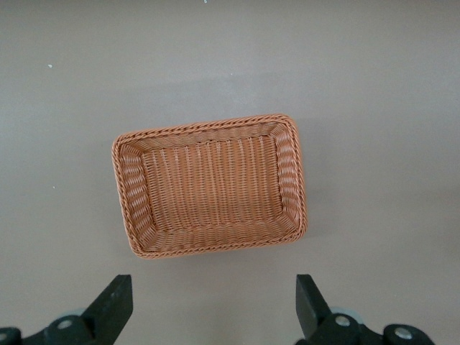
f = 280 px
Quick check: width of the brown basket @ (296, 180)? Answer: About 23.5 centimeters.
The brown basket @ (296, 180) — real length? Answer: Around 33.1 centimeters, longest side.
